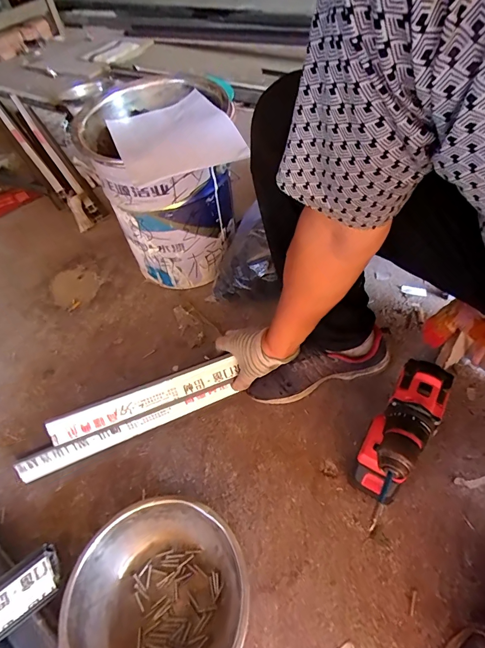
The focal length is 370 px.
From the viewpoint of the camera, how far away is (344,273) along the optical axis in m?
0.434

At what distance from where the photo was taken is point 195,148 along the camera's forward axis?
2.094 ft

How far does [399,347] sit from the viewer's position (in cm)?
75.2

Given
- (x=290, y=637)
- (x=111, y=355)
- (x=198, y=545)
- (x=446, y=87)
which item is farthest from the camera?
(x=111, y=355)

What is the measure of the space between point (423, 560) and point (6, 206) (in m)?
1.422

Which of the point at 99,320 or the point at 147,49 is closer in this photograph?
the point at 99,320

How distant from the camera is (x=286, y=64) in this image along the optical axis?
205.5 cm

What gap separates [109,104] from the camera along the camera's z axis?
798mm

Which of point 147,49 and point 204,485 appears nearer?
point 204,485

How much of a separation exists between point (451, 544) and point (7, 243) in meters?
1.249

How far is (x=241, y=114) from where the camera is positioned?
1.564 m

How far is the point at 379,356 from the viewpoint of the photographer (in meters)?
0.685

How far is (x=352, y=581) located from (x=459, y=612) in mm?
137

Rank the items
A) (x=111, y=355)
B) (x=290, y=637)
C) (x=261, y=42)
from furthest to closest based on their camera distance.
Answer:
(x=261, y=42), (x=111, y=355), (x=290, y=637)

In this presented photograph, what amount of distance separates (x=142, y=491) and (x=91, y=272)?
1.948 feet

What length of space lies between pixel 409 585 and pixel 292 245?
0.496 metres

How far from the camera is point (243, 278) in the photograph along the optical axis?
798 millimetres

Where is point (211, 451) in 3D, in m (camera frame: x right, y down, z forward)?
(-0.057, 0.229, 0.658)

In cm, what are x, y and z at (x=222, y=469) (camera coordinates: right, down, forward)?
(-3.4, 25.4, 63.7)

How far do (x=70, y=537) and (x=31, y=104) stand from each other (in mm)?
1853

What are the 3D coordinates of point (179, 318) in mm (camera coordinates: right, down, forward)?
(-145, -12, 837)

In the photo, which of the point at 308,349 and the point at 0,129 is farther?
the point at 0,129

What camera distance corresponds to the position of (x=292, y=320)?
517mm
